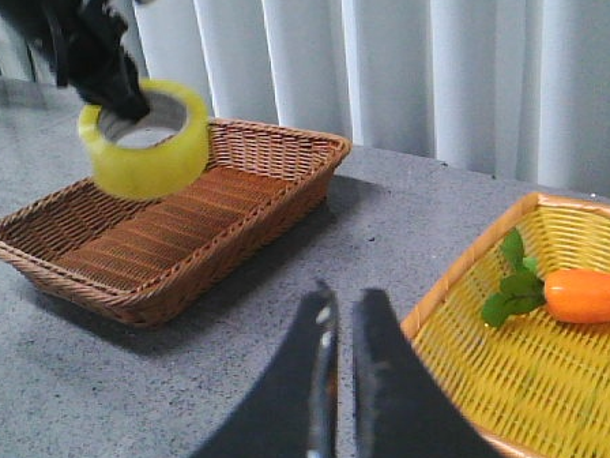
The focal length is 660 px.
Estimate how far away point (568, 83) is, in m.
0.720
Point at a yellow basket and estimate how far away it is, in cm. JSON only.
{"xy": [605, 409], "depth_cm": 45.0}
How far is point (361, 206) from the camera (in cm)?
75.5
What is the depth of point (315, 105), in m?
0.961
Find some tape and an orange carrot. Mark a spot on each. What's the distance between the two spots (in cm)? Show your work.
Tape: at (135, 173), depth ≈ 54.6 cm
Orange carrot: at (580, 296), depth ≈ 51.1 cm
Gap across the image ≈ 36.3 cm
Depth gap = 54.6 − 51.1 = 3.5 cm
Straight-line distance = √(gap across the image² + depth gap²) = √(36.3² + 3.5²) = 36.5 cm
